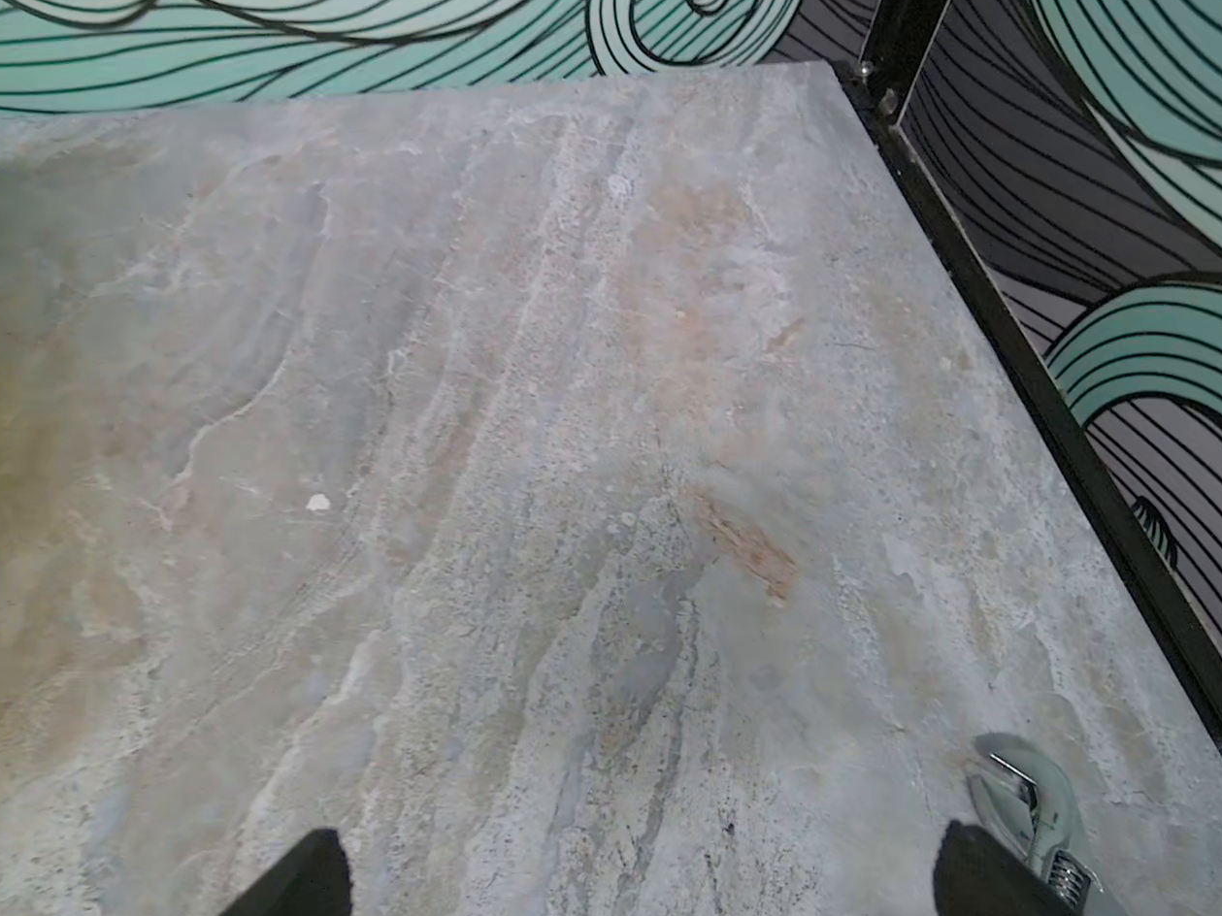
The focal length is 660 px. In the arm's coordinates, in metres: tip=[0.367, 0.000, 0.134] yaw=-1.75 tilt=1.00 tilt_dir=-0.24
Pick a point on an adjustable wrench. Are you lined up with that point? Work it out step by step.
Adjustable wrench: at (1037, 814)
Where the gripper would land if lowered vertically: (597, 882)
Gap right in the picture: about 0.143 m
Gap up in the picture: about 0.017 m
Picture right, in the arm's axes = (cos(yaw), sin(yaw)) = (cos(-1.75), sin(-1.75)) = (-0.178, -0.984)
Picture up, in the arm's axes = (-sin(yaw), cos(yaw)) = (0.984, -0.178)
Move = gap right * picture right + gap up * picture up = 0.143 * (-0.178, -0.984) + 0.017 * (0.984, -0.178) = (-0.009, -0.144) m
New position = tip + move = (0.367, 0.000) + (-0.009, -0.144) = (0.358, -0.144) m
Length of the move = sqrt((-0.009)^2 + (-0.144)^2) = 0.144 m
Lined up (within 0.02 m)? 0.144 >= 0.02, so no
